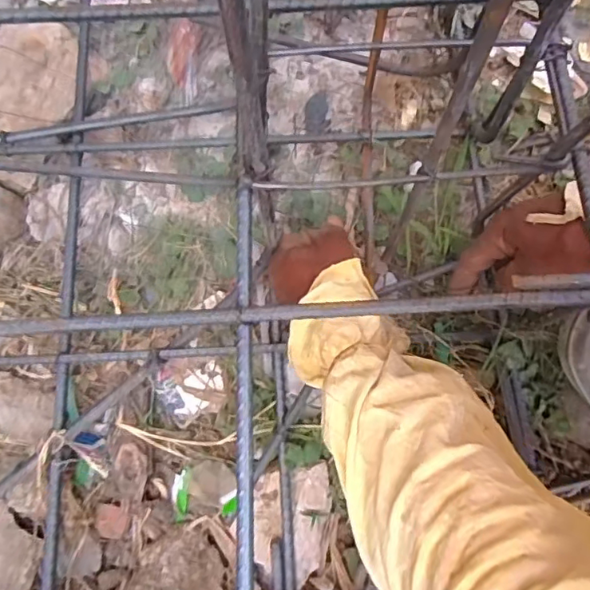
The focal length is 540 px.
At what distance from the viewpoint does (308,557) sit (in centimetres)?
45.4

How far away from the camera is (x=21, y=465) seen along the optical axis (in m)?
0.454

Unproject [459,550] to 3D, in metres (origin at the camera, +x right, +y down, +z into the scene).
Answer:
(0.067, 0.101, 0.229)

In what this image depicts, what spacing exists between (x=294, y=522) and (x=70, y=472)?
7.74 inches

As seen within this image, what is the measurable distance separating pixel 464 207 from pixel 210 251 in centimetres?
25.2

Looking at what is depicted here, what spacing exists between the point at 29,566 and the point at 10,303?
21.8cm

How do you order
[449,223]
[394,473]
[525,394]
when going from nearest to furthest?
[394,473]
[525,394]
[449,223]

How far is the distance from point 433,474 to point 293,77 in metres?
0.438

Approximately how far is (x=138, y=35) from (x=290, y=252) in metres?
0.329

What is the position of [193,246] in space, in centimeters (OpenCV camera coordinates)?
(-9.3, -4.8, 50.9)

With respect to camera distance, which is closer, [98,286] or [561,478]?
[561,478]

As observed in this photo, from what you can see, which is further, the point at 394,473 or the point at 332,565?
the point at 332,565

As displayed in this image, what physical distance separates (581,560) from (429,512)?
0.200 ft

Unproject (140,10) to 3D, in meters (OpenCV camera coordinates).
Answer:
(-0.096, -0.177, 0.324)

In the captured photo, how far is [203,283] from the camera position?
0.516 metres

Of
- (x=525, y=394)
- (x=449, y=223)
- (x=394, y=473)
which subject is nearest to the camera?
(x=394, y=473)

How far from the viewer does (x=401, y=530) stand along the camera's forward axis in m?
0.255

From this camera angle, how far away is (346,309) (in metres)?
0.288

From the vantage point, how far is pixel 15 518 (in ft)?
1.599

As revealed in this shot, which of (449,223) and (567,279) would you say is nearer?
(567,279)

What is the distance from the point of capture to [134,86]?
0.556m

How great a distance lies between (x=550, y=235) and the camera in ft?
1.153

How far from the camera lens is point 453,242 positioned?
507 mm
